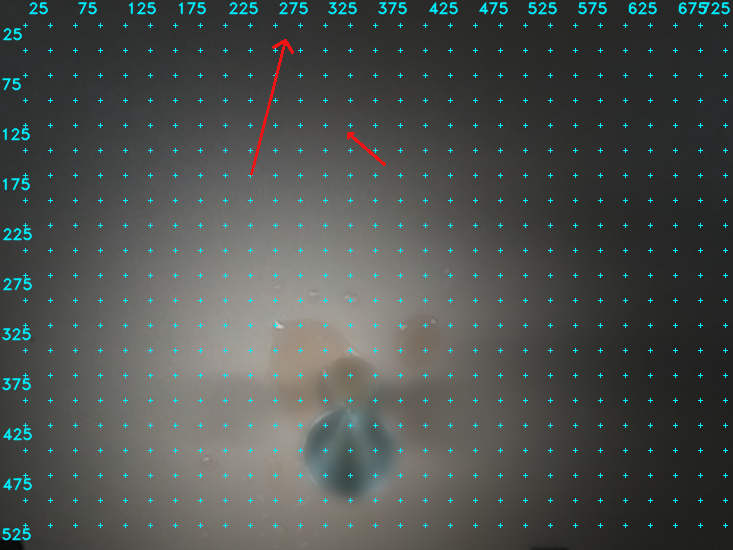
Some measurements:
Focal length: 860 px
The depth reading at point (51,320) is 21.0 in.
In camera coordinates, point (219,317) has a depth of 21.1 in.
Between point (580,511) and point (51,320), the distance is 14.3 in.
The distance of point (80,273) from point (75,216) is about 1.4 in.
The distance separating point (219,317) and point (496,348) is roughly 6.9 in.
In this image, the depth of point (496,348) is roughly 21.4 in.
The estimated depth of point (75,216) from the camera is 20.6 in.
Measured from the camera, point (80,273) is 20.8 in away.
